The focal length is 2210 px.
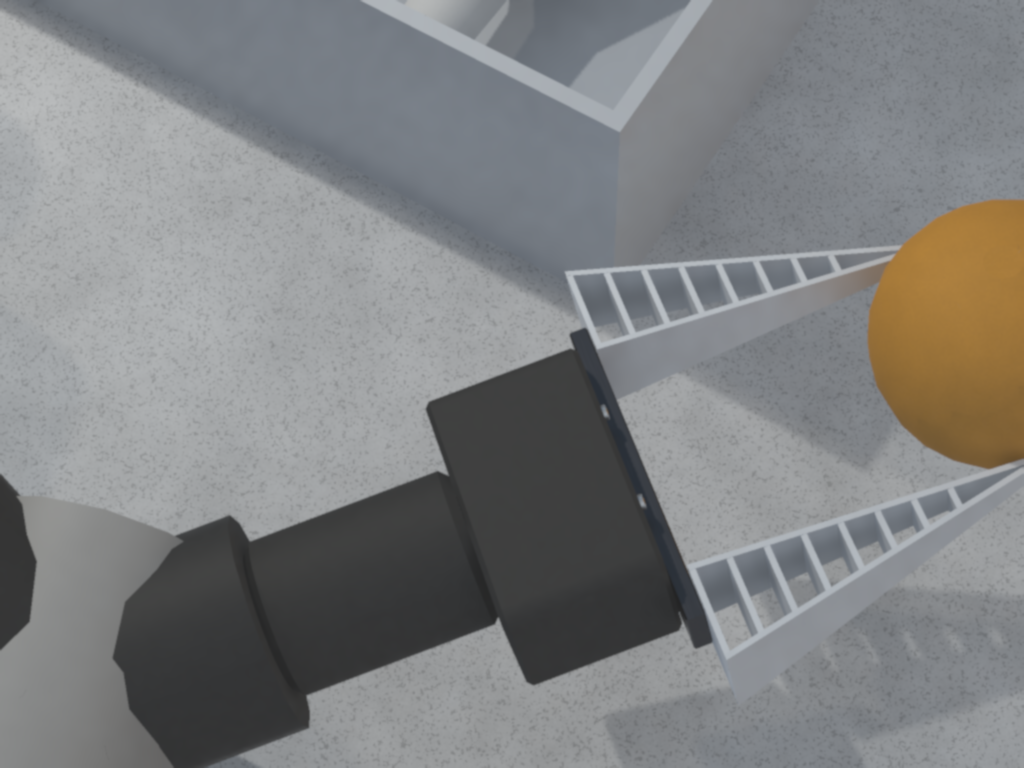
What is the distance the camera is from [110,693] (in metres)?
0.633

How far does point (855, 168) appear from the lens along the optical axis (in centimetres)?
85.1

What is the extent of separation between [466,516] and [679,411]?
17.5 cm

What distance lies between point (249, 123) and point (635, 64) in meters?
0.154

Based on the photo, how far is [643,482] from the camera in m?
0.660

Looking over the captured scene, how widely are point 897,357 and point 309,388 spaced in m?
0.250

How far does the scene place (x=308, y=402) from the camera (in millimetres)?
812

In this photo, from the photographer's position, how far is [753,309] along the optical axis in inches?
27.19

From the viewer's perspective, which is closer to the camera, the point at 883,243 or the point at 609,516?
the point at 609,516

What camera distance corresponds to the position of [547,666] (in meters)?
0.654

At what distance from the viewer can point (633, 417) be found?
2.645ft

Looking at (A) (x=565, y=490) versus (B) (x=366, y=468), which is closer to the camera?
(A) (x=565, y=490)

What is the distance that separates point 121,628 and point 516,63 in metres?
0.230

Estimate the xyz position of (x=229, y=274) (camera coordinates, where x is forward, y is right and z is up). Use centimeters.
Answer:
(83.6, -10.7, 4.1)

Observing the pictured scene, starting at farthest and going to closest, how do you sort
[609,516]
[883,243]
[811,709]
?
[883,243] > [811,709] > [609,516]

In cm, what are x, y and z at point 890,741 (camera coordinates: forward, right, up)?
(75.1, 12.9, -12.2)

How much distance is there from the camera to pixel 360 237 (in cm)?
84.2

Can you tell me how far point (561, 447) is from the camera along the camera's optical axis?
65.7cm

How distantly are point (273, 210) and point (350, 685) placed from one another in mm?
194

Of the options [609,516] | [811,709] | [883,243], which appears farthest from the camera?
[883,243]

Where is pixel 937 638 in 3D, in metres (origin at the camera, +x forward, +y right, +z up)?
(0.766, 0.148, -0.088)

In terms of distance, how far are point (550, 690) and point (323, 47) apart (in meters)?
0.241

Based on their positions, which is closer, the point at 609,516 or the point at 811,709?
the point at 609,516
